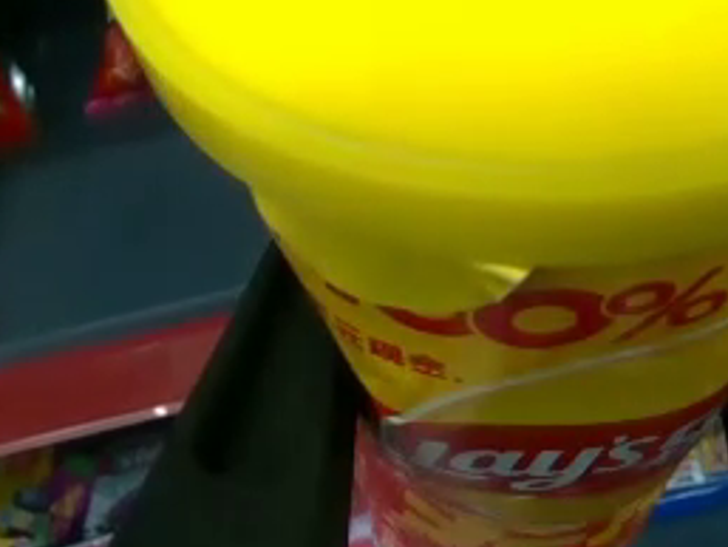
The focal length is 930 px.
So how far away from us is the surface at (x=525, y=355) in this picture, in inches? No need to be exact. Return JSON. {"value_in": 3}
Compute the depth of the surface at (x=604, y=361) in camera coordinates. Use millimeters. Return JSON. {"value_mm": 70}
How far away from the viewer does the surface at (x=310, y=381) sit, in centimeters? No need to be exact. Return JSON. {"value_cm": 9}
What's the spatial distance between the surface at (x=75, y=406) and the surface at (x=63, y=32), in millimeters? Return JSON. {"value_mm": 272}
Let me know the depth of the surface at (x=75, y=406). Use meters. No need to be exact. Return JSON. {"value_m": 0.40}
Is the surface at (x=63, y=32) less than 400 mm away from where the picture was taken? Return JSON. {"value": false}
